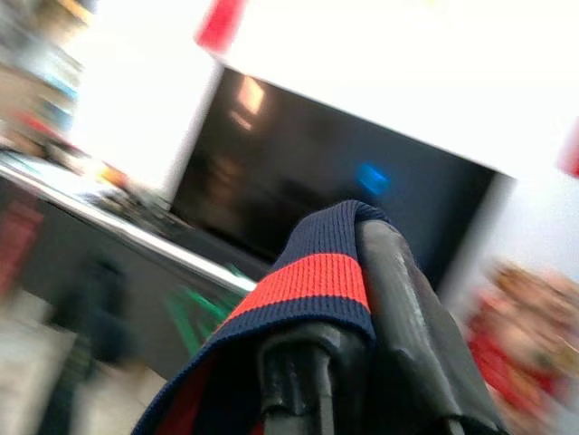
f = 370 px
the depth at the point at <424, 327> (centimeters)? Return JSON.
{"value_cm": 7.7}

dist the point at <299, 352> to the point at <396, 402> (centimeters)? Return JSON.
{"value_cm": 2.0}

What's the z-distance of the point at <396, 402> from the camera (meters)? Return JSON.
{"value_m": 0.070}

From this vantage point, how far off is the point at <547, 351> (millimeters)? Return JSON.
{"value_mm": 943}

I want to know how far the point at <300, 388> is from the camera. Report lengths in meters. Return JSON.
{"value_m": 0.069}

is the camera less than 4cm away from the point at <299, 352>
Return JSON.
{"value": false}

